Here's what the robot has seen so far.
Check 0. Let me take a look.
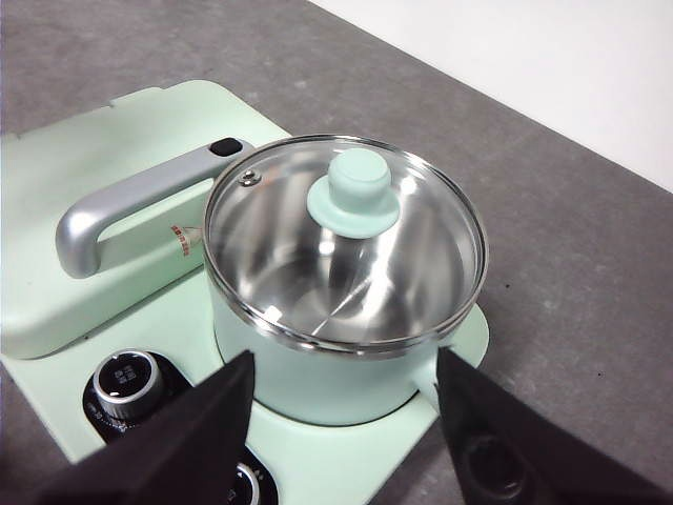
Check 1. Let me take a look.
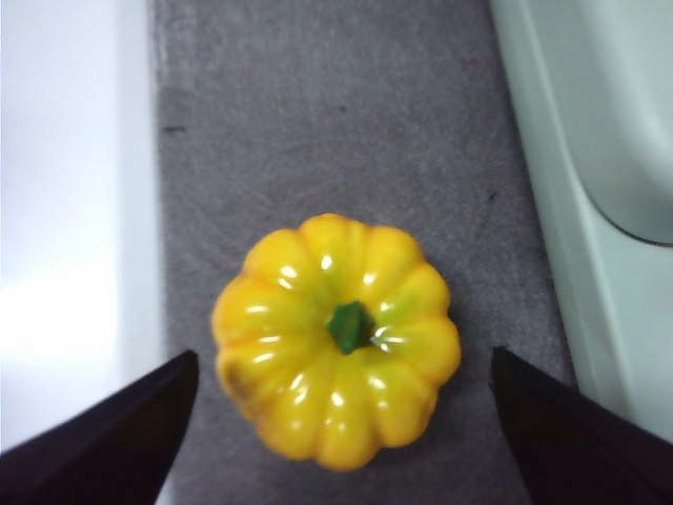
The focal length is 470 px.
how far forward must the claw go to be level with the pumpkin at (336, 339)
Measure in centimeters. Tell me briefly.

About 1.6 cm along the axis.

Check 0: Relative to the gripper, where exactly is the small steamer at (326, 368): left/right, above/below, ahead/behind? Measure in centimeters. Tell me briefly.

Shift 0.9 cm left, 6.1 cm down and 8.5 cm forward.

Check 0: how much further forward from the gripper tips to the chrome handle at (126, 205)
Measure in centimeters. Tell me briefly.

I'd say 16.4 cm.

